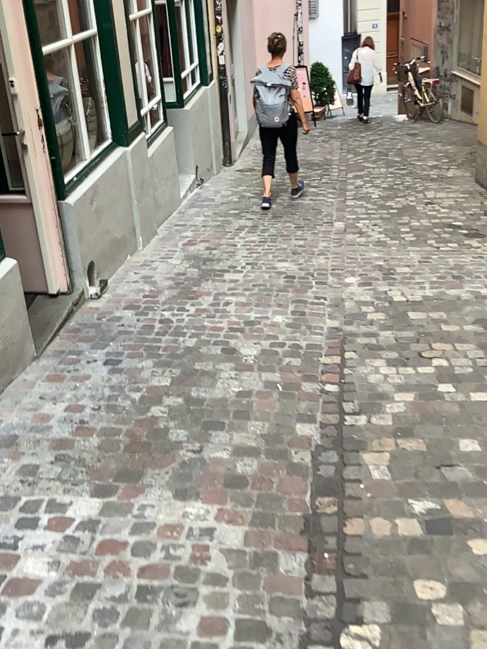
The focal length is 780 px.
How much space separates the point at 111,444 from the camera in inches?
117

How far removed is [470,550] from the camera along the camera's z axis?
2341 mm

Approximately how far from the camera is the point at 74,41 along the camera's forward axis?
4.61 m

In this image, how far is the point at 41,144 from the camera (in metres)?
4.22

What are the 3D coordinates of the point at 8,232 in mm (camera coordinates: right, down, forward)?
(-1332, -524, 4362)

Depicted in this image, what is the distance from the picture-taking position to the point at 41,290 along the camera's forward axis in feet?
14.6

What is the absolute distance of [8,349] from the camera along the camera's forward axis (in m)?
3.49

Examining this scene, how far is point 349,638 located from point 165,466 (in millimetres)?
1000

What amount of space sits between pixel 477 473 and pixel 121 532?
122 cm

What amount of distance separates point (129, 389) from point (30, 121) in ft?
5.45

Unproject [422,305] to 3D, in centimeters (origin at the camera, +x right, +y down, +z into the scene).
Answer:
(100, -11, 438)

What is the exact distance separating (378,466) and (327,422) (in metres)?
0.37

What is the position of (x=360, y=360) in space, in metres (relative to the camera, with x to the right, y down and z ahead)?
(0.55, 0.17, 3.70)

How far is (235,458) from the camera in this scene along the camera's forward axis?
2.87 m

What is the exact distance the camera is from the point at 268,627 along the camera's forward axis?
6.79 ft

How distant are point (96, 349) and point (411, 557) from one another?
2016 millimetres

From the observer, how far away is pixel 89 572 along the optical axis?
2.26 metres

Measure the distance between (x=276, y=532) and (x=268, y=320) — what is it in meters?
1.86
